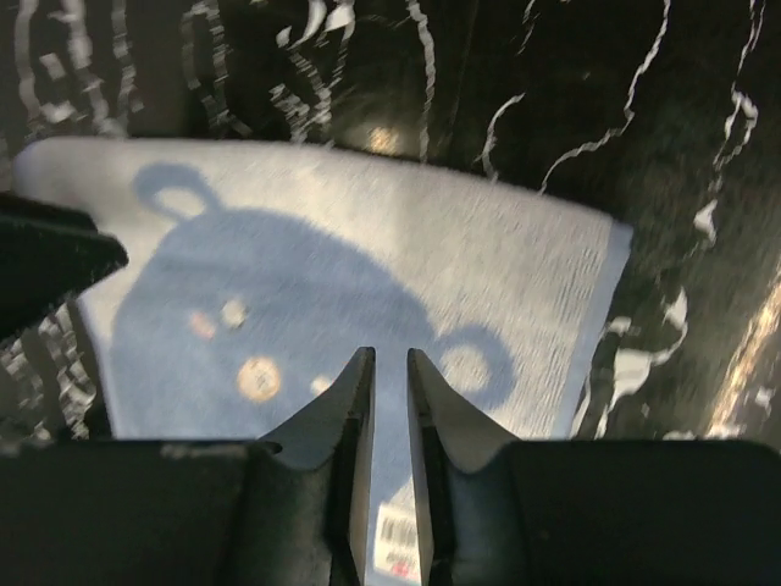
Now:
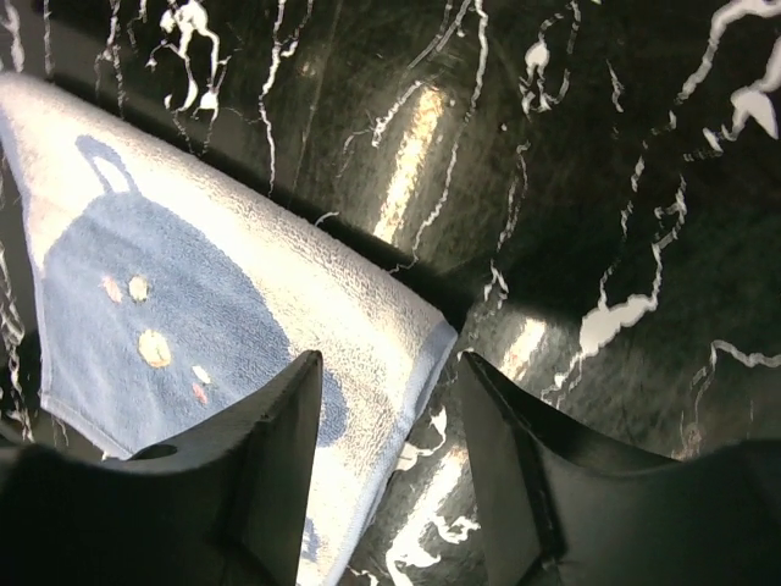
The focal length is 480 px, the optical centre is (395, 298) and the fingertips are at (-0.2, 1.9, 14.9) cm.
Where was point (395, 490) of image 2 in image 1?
[621, 423]
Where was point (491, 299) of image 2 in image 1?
[733, 135]
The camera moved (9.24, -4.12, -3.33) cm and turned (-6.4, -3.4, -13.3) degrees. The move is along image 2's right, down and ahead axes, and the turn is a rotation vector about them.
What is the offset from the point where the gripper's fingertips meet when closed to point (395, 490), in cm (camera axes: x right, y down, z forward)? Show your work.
Match in image 1: (621, 423)
Lens distortion: small
Corrected for the turn = (621, 423) rotated by (6.4, 3.4, 13.3) degrees = (620, 422)
Parallax in x = 620 − 395 = 225 px
Pixels from centre = 620 − 395 = 225 px
Depth = (focal length × move right − pixels from centre × move ahead) / parallax = (480 × 9.24 − 225 × (-3.33)) / 225 = (4435.2 − (-749.25)) / 225 = 5184.45 / 225 = 23.0 cm
Right of the camera = (x − centre x) × depth / focal length = (395 − 395) × 23.0 / 480 = 0.0 cm
Down from the camera = (y − centre y) × depth / focal length = (490 − 298) × 23.0 / 480 = 9.2 cm
From the fingertips = (right, down, depth) − fingertips = (0.0, 9.2, 23.0) − (-0.2, 1.9, 14.9) = (0.2, 7.3, 8.1) cm
If I closed now, would that point be between the fingertips? no
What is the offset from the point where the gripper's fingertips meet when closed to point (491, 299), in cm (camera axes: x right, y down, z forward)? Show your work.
Match in image 1: (733, 135)
Lens distortion: small
Corrected for the turn = (733, 135) rotated by (6.4, 3.4, 13.3) degrees = (829, 158)
Parallax in x = 829 − 491 = 338 px
Pixels from centre = 829 − 395 = 434 px
Depth = (focal length × move right − pixels from centre × move ahead) / parallax = (480 × 9.24 − 434 × (-3.33)) / 338 = (4435.2 − (-1445.22)) / 338 = 5880.42 / 338 = 17.4 cm
Right of the camera = (x − centre x) × depth / focal length = (491 − 395) × 17.4 / 480 = 3.5 cm
Down from the camera = (y − centre y) × depth / focal length = (299 − 298) × 17.4 / 480 = 0.0 cm
From the fingertips = (right, down, depth) − fingertips = (3.5, 0.0, 17.4) − (-0.2, 1.9, 14.9) = (3.7, -1.9, 2.5) cm
If I closed now, would that point be between the fingertips? no
